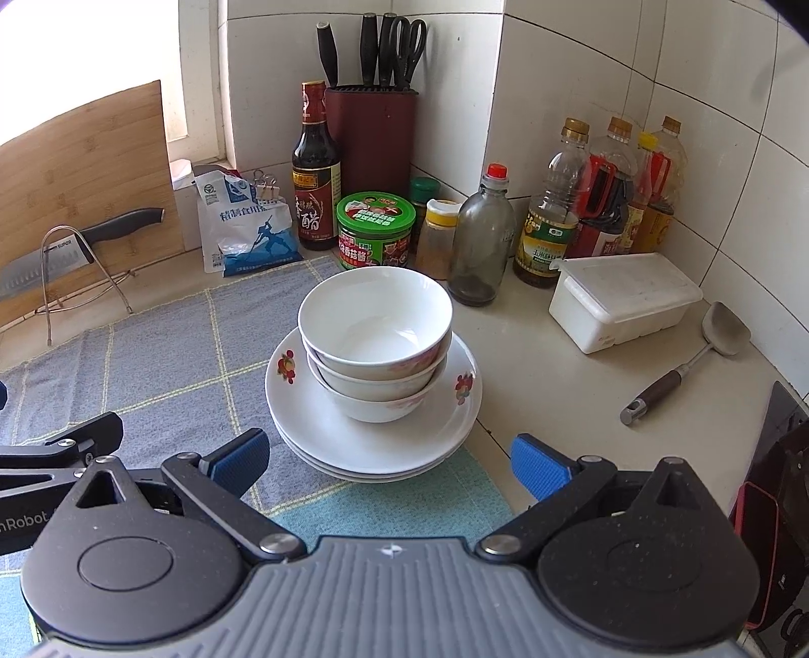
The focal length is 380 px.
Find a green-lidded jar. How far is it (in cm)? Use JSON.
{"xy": [374, 222], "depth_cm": 44.6}
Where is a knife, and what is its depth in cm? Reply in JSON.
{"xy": [327, 49], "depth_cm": 37.0}
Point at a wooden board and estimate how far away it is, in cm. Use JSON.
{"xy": [94, 163], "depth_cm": 32.9}
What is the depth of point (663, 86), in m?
0.431
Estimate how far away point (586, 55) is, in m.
0.348
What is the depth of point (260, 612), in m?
0.036
